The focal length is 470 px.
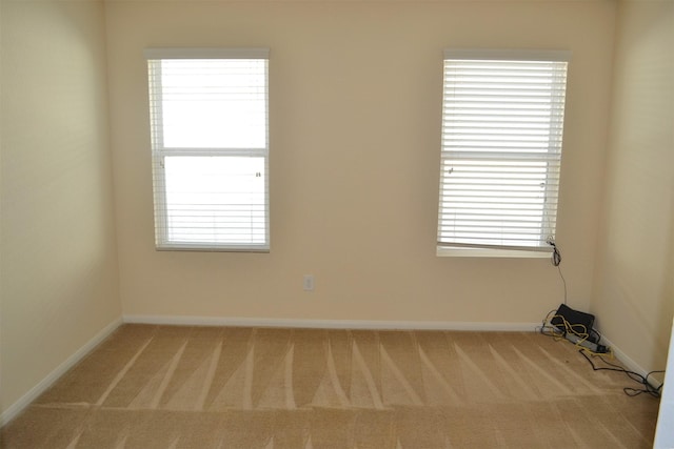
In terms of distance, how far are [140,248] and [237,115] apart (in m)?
1.29

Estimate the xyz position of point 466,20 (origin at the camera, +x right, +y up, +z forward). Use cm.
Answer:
(92, 146, 338)

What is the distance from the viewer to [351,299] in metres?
3.68

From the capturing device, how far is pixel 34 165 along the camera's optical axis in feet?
8.66

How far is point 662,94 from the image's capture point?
288 centimetres

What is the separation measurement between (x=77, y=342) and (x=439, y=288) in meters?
2.57

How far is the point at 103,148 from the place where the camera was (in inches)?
136

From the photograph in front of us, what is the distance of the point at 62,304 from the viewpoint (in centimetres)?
294

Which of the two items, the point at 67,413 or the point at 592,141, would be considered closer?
the point at 67,413

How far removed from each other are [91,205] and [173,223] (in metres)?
0.58

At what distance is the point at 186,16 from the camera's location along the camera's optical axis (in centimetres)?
343

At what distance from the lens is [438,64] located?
343 centimetres

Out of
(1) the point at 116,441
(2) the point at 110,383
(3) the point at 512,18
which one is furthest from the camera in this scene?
(3) the point at 512,18

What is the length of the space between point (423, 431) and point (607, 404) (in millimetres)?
1115

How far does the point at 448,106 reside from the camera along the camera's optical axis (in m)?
3.46

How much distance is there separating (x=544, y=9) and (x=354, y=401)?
2944 mm

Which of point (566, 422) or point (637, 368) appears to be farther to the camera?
point (637, 368)

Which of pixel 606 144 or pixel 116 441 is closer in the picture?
pixel 116 441

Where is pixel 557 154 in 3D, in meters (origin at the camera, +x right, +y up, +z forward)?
(1.62, 0.52, 3.48)

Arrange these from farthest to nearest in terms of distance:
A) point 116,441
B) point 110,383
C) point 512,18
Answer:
1. point 512,18
2. point 110,383
3. point 116,441

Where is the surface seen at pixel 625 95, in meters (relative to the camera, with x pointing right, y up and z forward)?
(1.98, 0.89, 3.26)

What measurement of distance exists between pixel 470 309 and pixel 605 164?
1.46m

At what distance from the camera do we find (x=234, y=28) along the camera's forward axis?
3.43 metres
